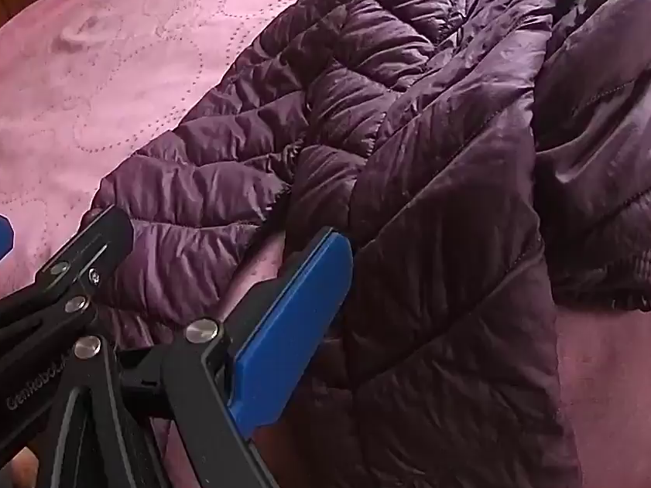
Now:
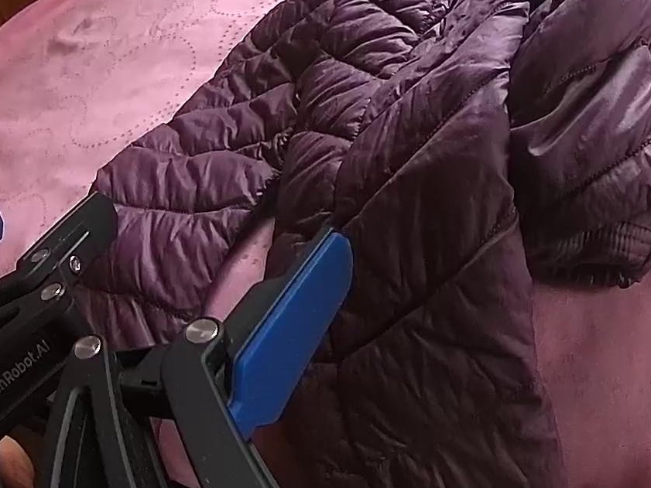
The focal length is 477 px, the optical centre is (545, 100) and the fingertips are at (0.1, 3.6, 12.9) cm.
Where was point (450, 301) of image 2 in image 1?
[472, 331]
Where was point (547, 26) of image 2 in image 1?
[574, 44]
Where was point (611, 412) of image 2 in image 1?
[631, 435]
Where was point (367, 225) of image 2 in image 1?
[385, 250]
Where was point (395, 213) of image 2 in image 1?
[415, 240]
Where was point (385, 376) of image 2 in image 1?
[404, 405]
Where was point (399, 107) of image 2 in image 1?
[417, 126]
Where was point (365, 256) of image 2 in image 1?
[384, 281]
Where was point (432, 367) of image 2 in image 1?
[453, 398]
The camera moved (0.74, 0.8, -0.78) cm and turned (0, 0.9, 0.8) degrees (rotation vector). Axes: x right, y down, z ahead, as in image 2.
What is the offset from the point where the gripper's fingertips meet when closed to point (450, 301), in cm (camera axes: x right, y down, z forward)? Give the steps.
Same point in image 1: (472, 331)
Lens distortion: too large to triangulate
Depth ≈ 15.0 cm
Right of the camera ≈ -3.3 cm
Down from the camera ≈ 6.8 cm
Offset = (right, down, depth) - fingertips = (-3.3, 6.8, 15.0) - (0.1, 3.6, 12.9) = (-3.4, 3.2, 2.1) cm
Between the fingers? no
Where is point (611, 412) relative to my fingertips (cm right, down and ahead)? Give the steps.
Same point in image 1: (631, 435)
Lens distortion: too large to triangulate
Depth ≈ 17.2 cm
Right of the camera ≈ 2.8 cm
Down from the camera ≈ 13.4 cm
Offset = (right, down, depth) - fingertips = (2.8, 13.4, 17.2) - (0.1, 3.6, 12.9) = (2.7, 9.8, 4.3) cm
Between the fingers? no
